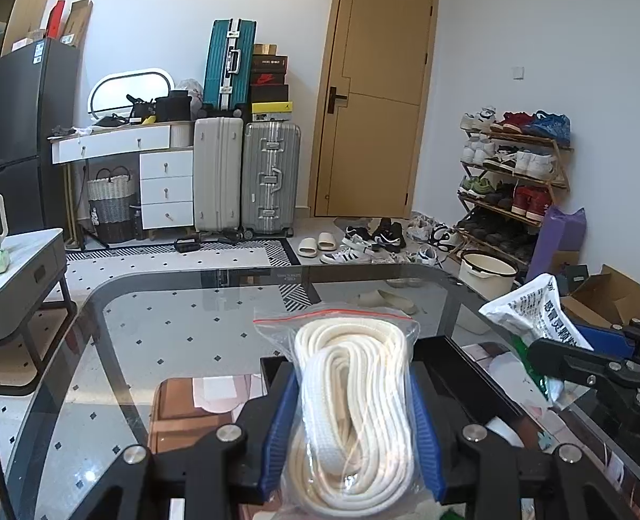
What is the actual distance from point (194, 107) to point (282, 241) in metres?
1.042

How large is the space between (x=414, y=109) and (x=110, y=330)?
106.74 inches

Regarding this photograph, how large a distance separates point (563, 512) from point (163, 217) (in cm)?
213.6

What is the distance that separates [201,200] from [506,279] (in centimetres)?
169.4

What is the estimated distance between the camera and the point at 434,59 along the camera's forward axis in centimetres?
228.1

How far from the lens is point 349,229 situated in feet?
6.795

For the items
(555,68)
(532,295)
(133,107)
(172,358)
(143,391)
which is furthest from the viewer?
(133,107)

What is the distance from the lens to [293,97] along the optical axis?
7.260 feet

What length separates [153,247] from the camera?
1.835 meters

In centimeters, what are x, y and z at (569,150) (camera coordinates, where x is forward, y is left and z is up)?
(126.9, -127.7, 61.3)

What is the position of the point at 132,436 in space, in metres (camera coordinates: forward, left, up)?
(0.226, 0.174, -0.152)

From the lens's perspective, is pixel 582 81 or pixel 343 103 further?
pixel 343 103

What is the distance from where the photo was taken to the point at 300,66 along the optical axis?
2.116 meters

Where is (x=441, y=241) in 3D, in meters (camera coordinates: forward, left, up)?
(2.073, -0.803, 0.129)

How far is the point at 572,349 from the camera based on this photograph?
0.119 metres

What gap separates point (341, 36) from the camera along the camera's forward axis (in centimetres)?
207.7

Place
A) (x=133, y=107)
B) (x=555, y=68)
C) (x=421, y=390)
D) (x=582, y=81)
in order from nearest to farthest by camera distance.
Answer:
(x=421, y=390) < (x=582, y=81) < (x=555, y=68) < (x=133, y=107)

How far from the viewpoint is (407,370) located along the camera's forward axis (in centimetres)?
11.0

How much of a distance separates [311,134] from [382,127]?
1.933ft

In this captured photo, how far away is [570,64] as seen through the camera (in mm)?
1141

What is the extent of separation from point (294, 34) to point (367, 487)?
259.8 cm

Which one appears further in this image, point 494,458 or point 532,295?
point 532,295

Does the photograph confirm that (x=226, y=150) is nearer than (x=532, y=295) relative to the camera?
No
